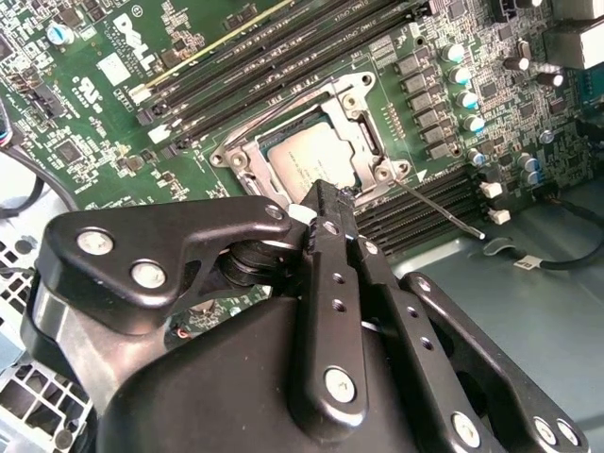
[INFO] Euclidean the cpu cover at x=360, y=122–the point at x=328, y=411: 17 cm.
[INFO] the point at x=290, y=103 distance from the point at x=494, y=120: 12 cm.
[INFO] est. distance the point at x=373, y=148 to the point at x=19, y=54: 19 cm.
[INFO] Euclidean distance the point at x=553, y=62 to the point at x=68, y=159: 27 cm.
